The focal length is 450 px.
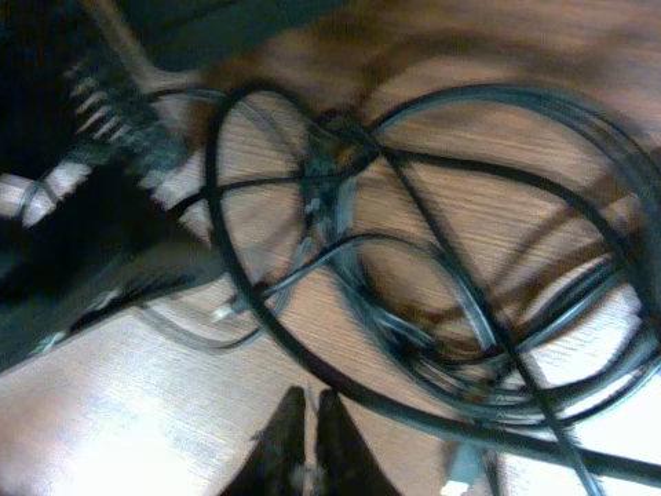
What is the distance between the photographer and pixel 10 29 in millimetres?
87

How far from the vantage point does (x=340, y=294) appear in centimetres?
17.2

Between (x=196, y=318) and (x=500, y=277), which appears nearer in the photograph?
(x=500, y=277)

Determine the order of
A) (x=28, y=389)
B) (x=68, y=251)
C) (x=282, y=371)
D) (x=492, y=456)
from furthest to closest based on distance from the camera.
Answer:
(x=28, y=389) > (x=282, y=371) > (x=492, y=456) > (x=68, y=251)

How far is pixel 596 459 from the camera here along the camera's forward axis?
156 mm

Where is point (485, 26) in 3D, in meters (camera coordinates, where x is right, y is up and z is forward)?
(0.045, 0.064, 0.130)

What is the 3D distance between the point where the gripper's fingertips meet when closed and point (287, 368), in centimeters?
9.9

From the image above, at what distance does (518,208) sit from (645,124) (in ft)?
0.128

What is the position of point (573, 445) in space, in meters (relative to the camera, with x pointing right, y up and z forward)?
(0.085, -0.069, 0.158)

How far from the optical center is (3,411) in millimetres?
282

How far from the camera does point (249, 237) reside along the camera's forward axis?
0.584 ft

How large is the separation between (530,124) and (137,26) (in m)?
0.143

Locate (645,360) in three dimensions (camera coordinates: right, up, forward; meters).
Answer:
(0.098, -0.035, 0.142)

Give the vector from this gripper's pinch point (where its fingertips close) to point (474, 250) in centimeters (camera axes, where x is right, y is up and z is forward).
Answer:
(5.1, 3.4, 5.5)

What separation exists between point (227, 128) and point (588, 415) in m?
0.162

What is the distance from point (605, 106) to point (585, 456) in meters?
0.117

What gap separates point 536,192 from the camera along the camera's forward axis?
0.138m

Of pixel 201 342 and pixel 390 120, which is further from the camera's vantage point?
pixel 201 342

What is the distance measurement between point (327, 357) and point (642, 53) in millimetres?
142

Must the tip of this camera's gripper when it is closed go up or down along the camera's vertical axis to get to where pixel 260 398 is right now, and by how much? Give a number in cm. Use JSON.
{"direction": "down", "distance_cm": 3.4}

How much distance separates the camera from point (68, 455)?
0.884 ft

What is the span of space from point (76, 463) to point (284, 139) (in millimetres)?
247

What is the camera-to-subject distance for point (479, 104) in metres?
0.136

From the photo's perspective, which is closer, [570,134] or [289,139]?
[570,134]

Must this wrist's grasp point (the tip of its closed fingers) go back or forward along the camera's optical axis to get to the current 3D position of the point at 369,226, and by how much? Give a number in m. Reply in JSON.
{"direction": "forward", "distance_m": 0.065}

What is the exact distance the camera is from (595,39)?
12.2 centimetres

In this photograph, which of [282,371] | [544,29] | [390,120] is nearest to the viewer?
[544,29]
